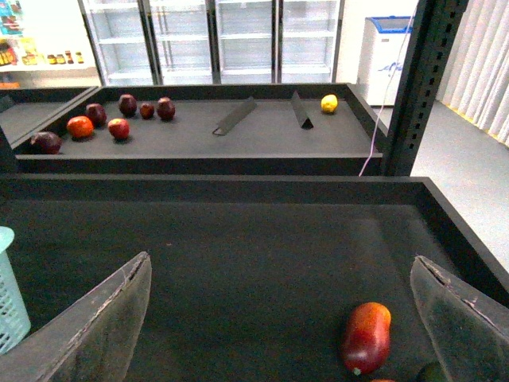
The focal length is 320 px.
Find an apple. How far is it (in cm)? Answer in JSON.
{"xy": [118, 130], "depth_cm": 113.7}
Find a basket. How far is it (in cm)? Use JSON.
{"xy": [9, 287], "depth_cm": 45.4}
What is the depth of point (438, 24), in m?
0.609
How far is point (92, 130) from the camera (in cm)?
119.5
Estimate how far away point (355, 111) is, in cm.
133.6
